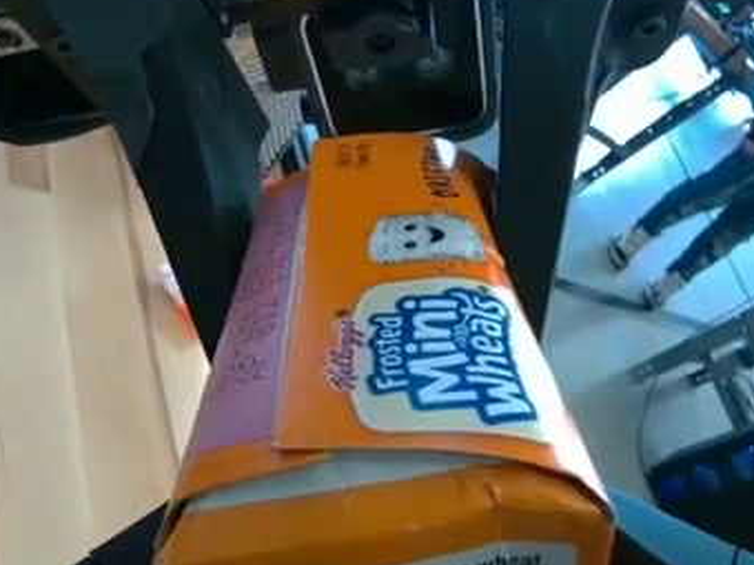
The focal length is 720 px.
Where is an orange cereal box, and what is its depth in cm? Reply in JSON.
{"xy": [389, 537], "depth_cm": 6.6}
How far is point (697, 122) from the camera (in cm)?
380.0
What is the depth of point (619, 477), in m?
2.468
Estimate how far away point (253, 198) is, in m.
0.125
